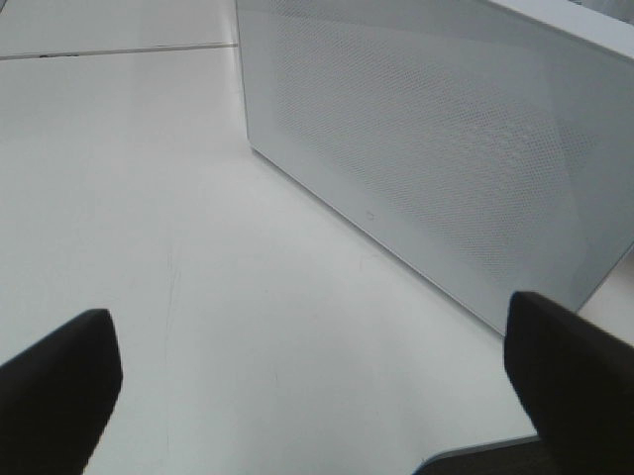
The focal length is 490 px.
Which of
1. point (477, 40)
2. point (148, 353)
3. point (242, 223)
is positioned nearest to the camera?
point (477, 40)

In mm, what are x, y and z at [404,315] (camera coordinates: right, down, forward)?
(78, 86, 424)

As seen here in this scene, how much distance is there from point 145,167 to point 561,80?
420 mm

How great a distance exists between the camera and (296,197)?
51.3 cm

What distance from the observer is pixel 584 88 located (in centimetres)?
25.0

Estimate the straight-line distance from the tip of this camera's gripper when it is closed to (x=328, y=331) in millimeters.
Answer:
298

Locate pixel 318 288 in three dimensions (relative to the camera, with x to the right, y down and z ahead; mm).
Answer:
(3, 65, 439)

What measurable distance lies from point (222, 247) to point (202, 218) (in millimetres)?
44

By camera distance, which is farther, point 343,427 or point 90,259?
point 90,259

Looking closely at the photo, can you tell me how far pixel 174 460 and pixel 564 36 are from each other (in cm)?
35.4

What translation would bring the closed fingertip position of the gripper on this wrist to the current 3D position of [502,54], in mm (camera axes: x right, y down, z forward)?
(104, -121, 152)

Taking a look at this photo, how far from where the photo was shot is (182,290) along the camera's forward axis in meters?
0.433

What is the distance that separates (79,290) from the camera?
1.414 ft

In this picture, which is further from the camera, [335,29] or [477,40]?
[335,29]

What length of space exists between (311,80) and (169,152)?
0.222 meters

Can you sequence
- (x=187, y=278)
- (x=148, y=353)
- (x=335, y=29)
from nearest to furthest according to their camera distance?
(x=335, y=29) < (x=148, y=353) < (x=187, y=278)

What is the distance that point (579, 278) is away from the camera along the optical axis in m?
0.315

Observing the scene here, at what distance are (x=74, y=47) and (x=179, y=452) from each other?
1.912 ft

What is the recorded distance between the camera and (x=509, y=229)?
1.099ft

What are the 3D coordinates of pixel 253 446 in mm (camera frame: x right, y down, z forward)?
(-44, 164, 350)

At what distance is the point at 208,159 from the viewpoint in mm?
547

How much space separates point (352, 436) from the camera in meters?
0.356

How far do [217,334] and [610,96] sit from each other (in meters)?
0.321

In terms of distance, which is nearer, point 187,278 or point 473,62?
point 473,62

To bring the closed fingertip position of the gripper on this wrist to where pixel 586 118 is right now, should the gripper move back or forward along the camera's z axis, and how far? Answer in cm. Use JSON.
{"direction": "forward", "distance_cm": 13.6}

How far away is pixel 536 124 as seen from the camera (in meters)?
0.280

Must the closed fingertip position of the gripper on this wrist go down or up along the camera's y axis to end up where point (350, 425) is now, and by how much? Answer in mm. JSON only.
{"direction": "down", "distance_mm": 122}
